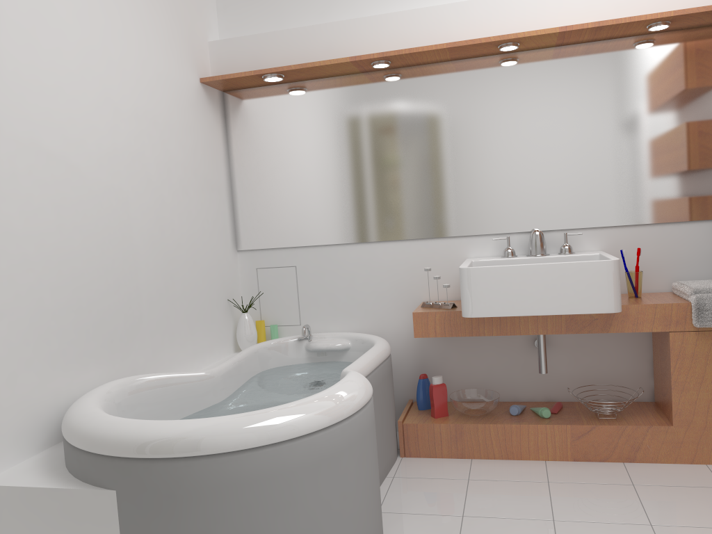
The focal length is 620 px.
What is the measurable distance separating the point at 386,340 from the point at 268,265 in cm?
78

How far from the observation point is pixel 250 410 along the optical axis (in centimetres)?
246

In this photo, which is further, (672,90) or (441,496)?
(672,90)

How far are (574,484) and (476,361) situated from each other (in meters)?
0.82

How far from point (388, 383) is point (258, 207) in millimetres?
1247

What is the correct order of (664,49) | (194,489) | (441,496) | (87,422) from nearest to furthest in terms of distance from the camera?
(194,489) → (87,422) → (441,496) → (664,49)

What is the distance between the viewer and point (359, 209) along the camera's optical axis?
10.8ft

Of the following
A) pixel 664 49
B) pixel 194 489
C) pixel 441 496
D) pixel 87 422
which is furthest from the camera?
pixel 664 49

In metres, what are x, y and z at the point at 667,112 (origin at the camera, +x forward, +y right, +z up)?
(2.89, 1.46, 0.73)

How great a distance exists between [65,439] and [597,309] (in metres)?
2.01

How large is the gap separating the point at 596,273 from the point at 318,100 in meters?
1.69

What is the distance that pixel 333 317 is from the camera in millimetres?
3392

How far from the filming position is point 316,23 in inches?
129

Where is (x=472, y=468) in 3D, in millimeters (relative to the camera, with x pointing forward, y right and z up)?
(2799, 529, -917)

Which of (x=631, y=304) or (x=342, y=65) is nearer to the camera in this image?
(x=631, y=304)

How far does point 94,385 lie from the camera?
2.26 metres

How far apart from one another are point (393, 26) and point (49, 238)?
189 cm

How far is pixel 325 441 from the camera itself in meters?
1.74

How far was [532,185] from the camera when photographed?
3.07 metres

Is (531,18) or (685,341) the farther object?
(531,18)

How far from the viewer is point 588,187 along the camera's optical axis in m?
3.01

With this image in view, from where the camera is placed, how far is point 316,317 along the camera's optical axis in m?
3.42

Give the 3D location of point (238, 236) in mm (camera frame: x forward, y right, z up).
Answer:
(3480, -665, 175)
